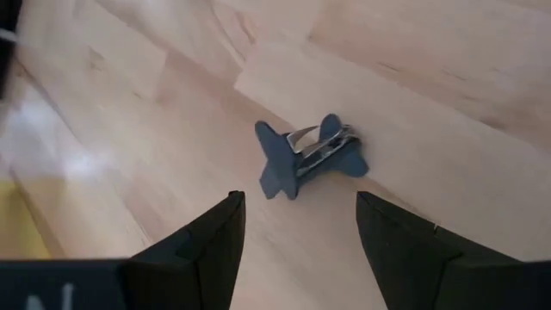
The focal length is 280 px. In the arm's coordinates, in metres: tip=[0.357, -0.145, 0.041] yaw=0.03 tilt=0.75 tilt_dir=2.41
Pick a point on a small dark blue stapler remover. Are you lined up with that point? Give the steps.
Small dark blue stapler remover: at (295, 164)
Where the gripper would land if lowered vertically: (344, 203)
Error right in the image ≈ -0.005 m
Error up in the image ≈ 0.018 m
Image right, in the arm's axes = (cos(yaw), sin(yaw)) = (cos(0.03), sin(0.03)) = (1.000, 0.030)
Image up, in the arm's axes = (-sin(yaw), cos(yaw)) = (-0.030, 1.000)
Move = error right * image right + error up * image up = -0.005 * (1.000, 0.030) + 0.018 * (-0.030, 1.000) = (-0.006, 0.018) m
New position = tip + move = (0.357, -0.145) + (-0.006, 0.018) = (0.351, -0.127) m
Distance to move = sqrt((-0.006)^2 + 0.018^2) = 0.019 m
Lined up (within 0.02 m)? 0.019 < 0.02, so yes
